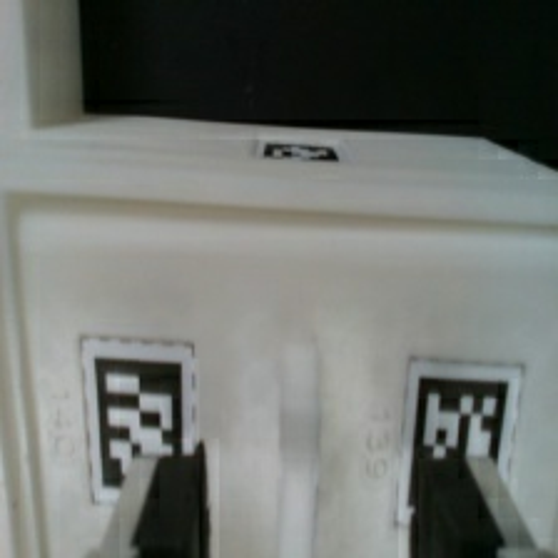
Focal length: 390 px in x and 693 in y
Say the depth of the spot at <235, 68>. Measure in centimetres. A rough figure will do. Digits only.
13
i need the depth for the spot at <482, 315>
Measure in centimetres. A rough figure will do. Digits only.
9
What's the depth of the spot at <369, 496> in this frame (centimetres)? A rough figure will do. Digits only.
9
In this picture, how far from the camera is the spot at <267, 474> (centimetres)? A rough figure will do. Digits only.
9
